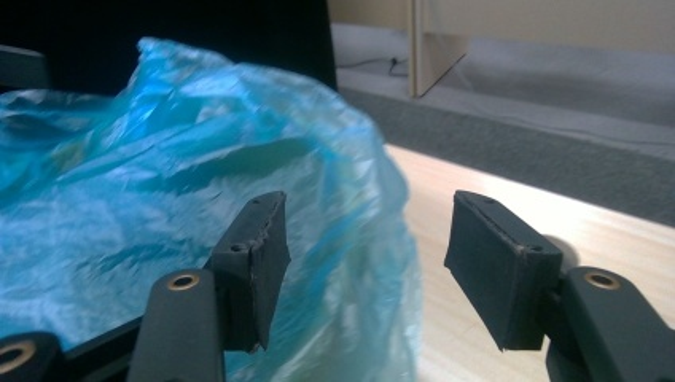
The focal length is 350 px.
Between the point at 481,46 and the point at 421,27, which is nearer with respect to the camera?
the point at 421,27

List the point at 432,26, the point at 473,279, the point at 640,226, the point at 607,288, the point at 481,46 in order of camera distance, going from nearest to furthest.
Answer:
1. the point at 607,288
2. the point at 473,279
3. the point at 640,226
4. the point at 432,26
5. the point at 481,46

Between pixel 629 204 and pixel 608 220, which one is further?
pixel 629 204

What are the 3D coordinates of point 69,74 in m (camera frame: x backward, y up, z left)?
(-0.996, 0.340, 0.777)

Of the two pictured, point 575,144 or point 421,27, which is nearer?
point 575,144

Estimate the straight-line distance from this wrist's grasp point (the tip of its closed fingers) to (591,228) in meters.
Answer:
0.33

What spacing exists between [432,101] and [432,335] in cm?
161.8

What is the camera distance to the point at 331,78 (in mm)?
1735

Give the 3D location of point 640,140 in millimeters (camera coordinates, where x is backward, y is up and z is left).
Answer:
(-1315, 192, -1163)

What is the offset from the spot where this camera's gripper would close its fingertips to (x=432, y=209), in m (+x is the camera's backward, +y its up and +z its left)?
(-0.278, -0.014, -0.098)

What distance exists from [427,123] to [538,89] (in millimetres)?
588

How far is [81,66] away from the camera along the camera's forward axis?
3.306ft

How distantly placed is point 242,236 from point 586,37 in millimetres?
1585

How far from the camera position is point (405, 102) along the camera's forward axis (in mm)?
1773

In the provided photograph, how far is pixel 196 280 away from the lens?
6.3cm

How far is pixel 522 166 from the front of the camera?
4.332ft

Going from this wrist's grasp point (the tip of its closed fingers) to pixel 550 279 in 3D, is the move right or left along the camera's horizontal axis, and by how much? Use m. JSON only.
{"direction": "right", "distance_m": 0.034}

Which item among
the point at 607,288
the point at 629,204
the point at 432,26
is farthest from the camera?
the point at 432,26

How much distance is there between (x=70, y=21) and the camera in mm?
956

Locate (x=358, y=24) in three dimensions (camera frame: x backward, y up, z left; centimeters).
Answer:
(-177.3, 85.5, -11.3)

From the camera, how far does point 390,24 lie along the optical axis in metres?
1.66

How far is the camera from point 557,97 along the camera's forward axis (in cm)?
159.7

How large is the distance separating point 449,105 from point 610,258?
1.49 meters

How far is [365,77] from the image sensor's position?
2.05 metres

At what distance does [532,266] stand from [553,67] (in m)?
2.14

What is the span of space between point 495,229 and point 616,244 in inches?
13.23

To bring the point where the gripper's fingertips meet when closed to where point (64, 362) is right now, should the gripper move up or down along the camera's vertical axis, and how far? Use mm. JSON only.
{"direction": "down", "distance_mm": 20}
